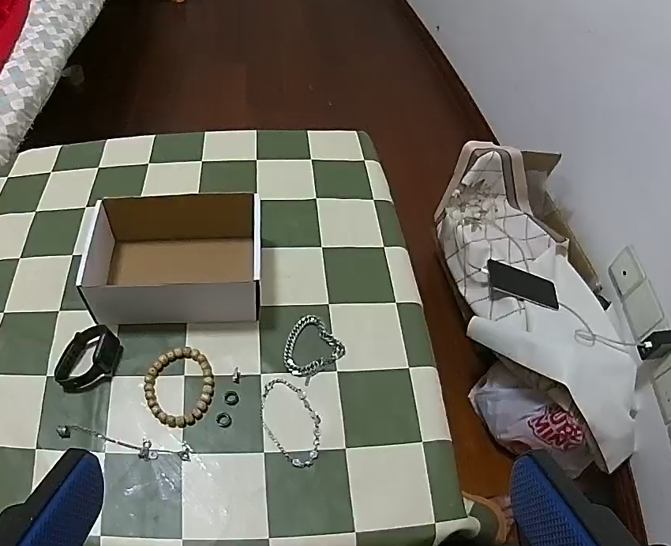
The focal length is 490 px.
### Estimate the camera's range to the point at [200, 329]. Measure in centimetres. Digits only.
48.6

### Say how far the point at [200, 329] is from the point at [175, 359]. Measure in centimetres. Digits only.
4.2

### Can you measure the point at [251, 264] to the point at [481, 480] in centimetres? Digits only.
63.6

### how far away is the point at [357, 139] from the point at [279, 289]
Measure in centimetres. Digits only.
29.7

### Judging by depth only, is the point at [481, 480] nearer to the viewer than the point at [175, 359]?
no

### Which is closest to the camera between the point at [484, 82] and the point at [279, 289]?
point at [279, 289]

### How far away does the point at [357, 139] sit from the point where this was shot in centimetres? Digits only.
70.9

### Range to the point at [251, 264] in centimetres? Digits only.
54.3

